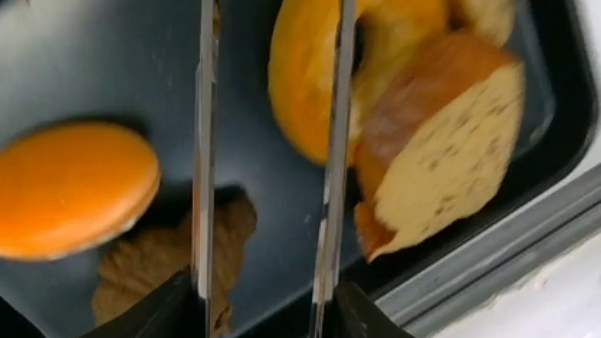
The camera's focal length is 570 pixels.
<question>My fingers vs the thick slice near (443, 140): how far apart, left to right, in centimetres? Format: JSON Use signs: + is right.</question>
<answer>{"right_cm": 7.5}</answer>
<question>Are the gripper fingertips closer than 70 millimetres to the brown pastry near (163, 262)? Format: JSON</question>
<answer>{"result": false}</answer>
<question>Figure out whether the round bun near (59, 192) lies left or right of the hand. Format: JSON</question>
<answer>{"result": "left"}</answer>
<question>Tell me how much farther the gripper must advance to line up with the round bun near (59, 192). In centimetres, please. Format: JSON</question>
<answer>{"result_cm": 7.4}</answer>
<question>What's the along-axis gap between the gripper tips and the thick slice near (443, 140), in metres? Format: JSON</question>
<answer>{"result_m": 0.104}</answer>
